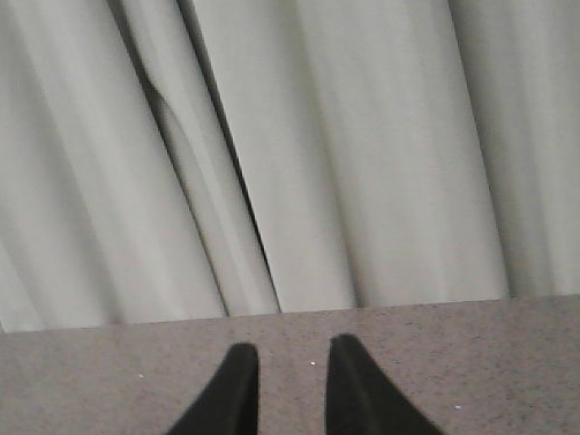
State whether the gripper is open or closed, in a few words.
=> open
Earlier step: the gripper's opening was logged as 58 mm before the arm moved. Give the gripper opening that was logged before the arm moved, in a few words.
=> 58 mm
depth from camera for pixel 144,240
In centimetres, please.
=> Pixel 144,240 appears at a camera distance of 72 cm.
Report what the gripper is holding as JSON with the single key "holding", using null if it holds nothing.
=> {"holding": null}
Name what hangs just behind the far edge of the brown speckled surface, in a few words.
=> pale grey-white curtains
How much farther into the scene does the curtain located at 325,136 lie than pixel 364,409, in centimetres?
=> The depth of the curtain located at 325,136 minus the depth of pixel 364,409 comes out to 54 cm.
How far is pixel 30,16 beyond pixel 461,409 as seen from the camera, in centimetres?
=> Depth-wise, pixel 30,16 exceeds pixel 461,409 by 22 cm.
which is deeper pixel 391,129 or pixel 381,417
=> Of pixel 391,129 and pixel 381,417, the camera is farther from pixel 391,129.
